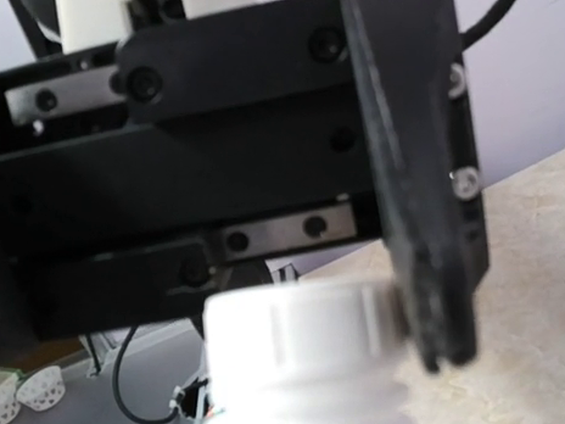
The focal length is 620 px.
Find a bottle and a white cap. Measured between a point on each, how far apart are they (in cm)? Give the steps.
Bottle: at (303, 355), depth ~ 7.5 cm
White cap: at (328, 329), depth ~ 7.7 cm
Gap across the image ~ 0.4 cm
Depth gap = 7.7 - 7.5 = 0.2 cm
Straight-line distance = sqrt(gap across the image**2 + depth gap**2) = sqrt(0.4**2 + 0.2**2) = 0.4 cm
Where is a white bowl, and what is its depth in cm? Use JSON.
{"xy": [42, 391], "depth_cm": 74.8}
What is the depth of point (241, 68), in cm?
12.5
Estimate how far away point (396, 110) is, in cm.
8.5
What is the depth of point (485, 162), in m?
0.83
